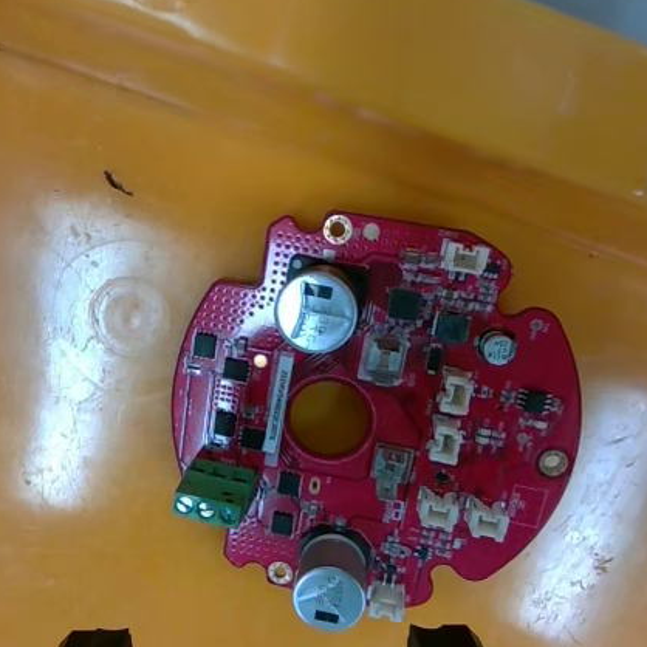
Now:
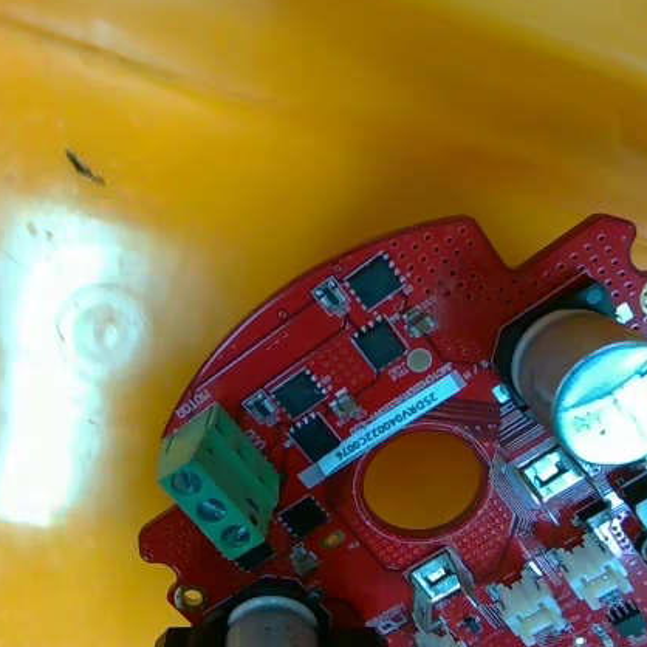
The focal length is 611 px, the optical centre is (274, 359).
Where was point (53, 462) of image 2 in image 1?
[86, 423]
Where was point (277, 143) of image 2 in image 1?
[272, 164]
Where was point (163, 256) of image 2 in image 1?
[179, 254]
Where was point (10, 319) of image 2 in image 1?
[55, 304]
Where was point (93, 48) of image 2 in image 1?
[126, 89]
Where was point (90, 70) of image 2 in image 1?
[123, 106]
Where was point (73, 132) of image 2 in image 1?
[109, 154]
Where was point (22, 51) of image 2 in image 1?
[70, 91]
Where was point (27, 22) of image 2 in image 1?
[74, 68]
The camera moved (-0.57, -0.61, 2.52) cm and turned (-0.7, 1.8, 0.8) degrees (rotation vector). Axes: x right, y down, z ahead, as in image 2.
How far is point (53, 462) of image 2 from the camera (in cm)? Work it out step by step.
In image 1: (86, 423)
Lens distortion: small
Without the rotation = (86, 423) rotated by (0.7, -1.8, -0.8) degrees = (66, 419)
Disparity in y = 419 - 462 = -43 px
Pixels from centre = 419 - 359 = 60 px
Depth = (focal length × move down - pixels from centre × move ahead) / disparity = (611 × (-0.61) - 60 × 2.52) / (-43) = (-372.71 - 151.2) / (-43) = -523.91 / (-43) = 12.2 cm
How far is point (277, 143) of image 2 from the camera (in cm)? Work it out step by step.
In image 1: (272, 164)
Lens distortion: small
Without the rotation = (272, 164) rotated by (0.7, -1.8, -0.8) degrees = (250, 156)
Disparity in x = 250 - 277 = -27 px
Pixels from centre = 250 - 274 = -24 px
Depth = (focal length × move right - pixels from centre × move ahead) / disparity = (611 × (-0.57) - (-24) × 2.52) / (-27) = (-348.27 - (-60.48)) / (-27) = -287.79 / (-27) = 10.7 cm
